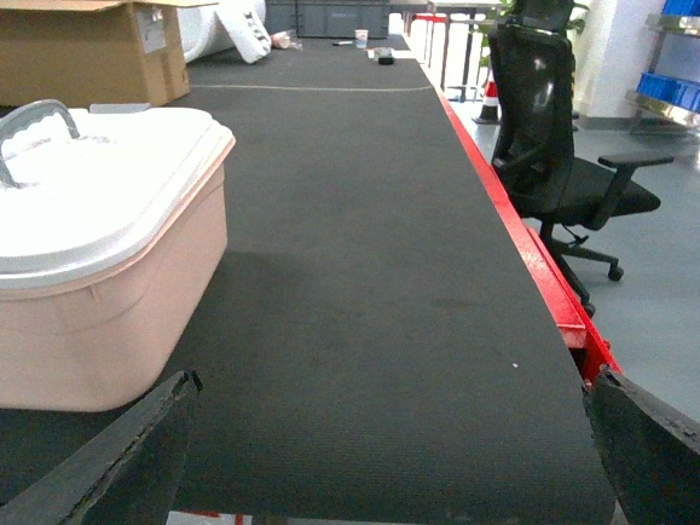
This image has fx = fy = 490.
Which lies at the greater depth: the spot at [319, 445] or the spot at [215, 33]? Answer: The spot at [215, 33].
Which lies at the greater depth: the spot at [151, 459] or the spot at [206, 255]? Answer: The spot at [206, 255].
Which lies at the greater depth: the spot at [531, 255] or the spot at [85, 371]? Answer: The spot at [531, 255].
the depth at the spot at [293, 414] in centimetres? Answer: ~38.3 centimeters.
Report the point-to-point distance between the spot at [215, 33] and the spot at [293, 414]. Give it in centimetres. Answer: ~187.8 centimeters.
Please compute the straight-line distance between the spot at [85, 371] and the spot at [206, 255]. Give it in centimetres. Answer: ~18.5 centimeters.
Checking: how far is the spot at [531, 255] from the spot at [151, 459] in centimetres? Answer: ~59.3 centimeters.
